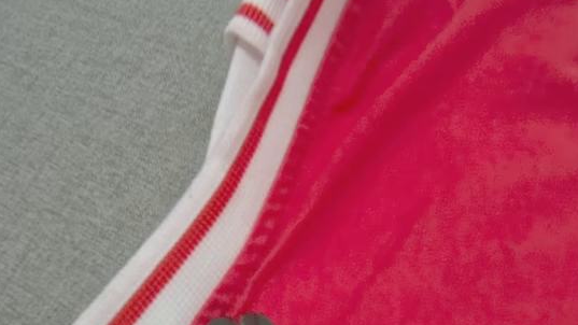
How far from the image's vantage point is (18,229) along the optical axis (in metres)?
0.142

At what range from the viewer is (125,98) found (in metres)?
0.168

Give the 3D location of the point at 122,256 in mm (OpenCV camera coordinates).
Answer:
(-42, 23, 129)

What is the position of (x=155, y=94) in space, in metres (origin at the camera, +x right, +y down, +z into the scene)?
(-0.041, -0.021, 0.167)

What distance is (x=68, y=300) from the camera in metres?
0.124

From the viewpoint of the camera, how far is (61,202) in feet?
0.476

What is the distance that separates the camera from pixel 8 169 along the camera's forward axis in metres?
0.158

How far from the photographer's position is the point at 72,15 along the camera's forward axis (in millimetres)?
205

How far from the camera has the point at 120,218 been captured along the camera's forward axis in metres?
0.137

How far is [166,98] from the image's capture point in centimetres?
16.5

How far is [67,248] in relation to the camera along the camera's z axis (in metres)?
0.134
